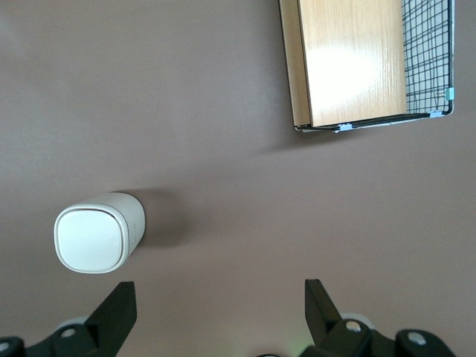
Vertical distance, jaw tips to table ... 19 inches
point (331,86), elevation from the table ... 6 inches
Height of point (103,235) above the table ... 5 inches
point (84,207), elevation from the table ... 5 inches
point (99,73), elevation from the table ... 0 inches
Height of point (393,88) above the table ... 6 inches
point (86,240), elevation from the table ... 5 inches
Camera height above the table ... 25 inches
